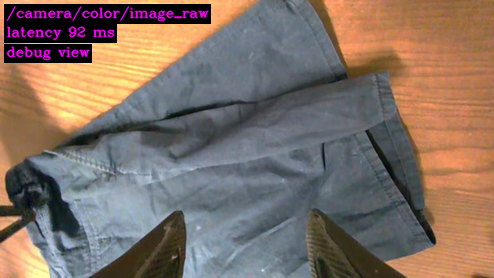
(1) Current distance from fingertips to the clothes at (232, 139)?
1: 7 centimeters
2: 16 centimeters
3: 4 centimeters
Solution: 2
